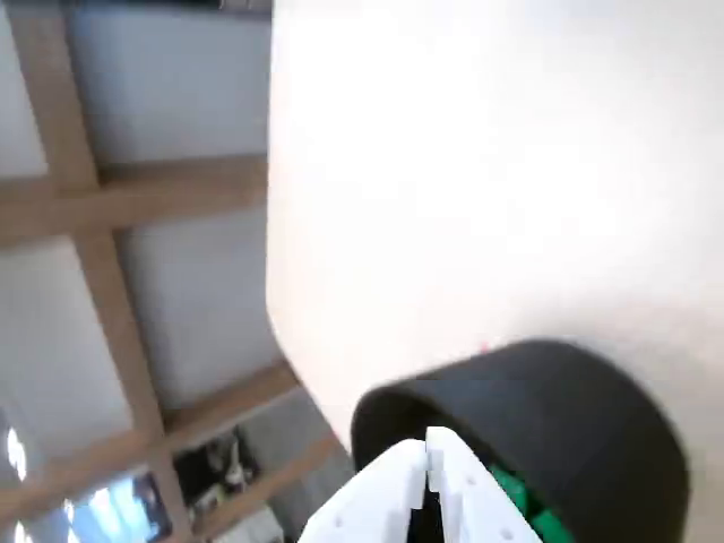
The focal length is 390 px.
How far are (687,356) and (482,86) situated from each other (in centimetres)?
14.6

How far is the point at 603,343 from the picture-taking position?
174mm

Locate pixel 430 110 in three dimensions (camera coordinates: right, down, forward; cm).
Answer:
(5.5, -10.3, 21.7)

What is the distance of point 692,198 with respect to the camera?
0.14 m

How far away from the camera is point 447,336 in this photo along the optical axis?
24.8 cm

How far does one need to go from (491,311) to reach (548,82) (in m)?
0.11

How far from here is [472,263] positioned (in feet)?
0.72

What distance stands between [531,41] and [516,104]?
25mm

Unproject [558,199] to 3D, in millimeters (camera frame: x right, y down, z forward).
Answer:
(101, -43, 175)

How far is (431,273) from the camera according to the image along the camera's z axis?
247 millimetres

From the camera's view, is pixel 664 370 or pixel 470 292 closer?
pixel 664 370

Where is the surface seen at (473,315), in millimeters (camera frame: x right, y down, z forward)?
(83, 10, 227)

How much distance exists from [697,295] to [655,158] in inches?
2.06

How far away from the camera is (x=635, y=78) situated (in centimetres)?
14.1

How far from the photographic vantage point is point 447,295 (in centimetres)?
24.1

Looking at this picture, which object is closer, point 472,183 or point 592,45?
point 592,45

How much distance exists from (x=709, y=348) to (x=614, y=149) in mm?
83

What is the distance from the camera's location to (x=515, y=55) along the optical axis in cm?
17.5

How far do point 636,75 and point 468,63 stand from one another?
0.08 meters

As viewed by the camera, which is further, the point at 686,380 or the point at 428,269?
the point at 428,269

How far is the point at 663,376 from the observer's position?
0.16 m
